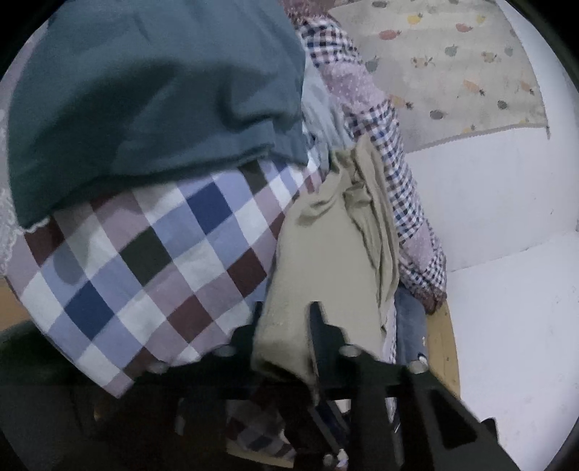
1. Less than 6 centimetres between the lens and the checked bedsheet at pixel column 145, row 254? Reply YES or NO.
NO
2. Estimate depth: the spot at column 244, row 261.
That's 14.6 centimetres.
